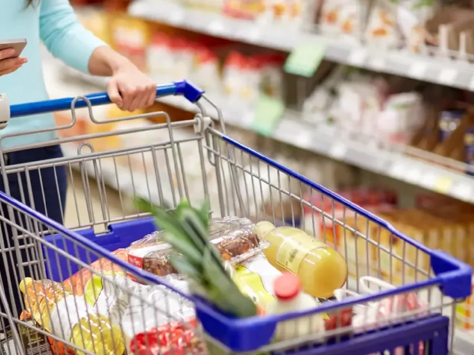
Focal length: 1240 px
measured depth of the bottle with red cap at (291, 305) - 1.92 meters
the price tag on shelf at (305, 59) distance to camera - 3.68 meters
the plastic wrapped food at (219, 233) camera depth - 2.32 meters
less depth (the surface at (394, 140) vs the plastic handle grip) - the plastic handle grip
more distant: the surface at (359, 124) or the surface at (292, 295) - the surface at (359, 124)
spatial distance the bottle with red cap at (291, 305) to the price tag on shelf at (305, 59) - 1.86 meters
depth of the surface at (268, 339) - 1.84 meters
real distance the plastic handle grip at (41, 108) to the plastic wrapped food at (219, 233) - 0.45 meters
